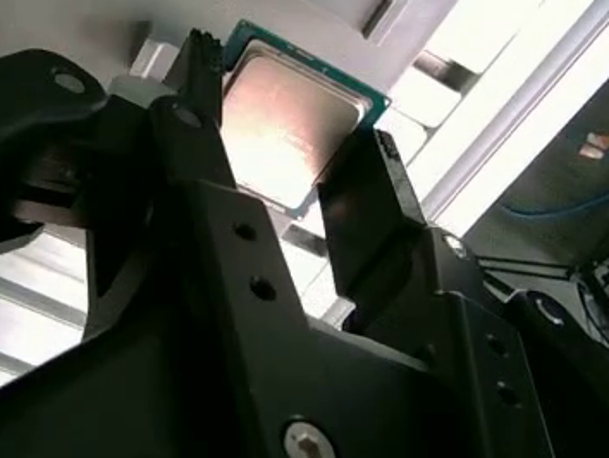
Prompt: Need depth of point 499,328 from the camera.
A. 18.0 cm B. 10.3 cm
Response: B

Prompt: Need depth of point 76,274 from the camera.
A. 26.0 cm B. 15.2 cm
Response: A

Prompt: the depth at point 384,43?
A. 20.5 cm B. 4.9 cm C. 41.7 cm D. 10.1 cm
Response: A

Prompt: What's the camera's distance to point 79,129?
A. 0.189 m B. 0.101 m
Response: B

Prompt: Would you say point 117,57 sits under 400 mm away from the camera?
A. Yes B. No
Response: A

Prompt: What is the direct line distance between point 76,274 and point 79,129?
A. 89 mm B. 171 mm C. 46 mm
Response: B

